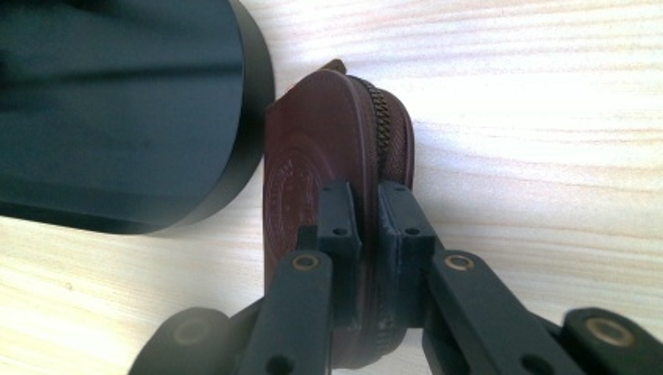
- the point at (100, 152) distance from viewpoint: 0.22 metres
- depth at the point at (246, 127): 0.16 metres
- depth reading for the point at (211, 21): 0.19 metres
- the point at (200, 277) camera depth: 0.20 metres
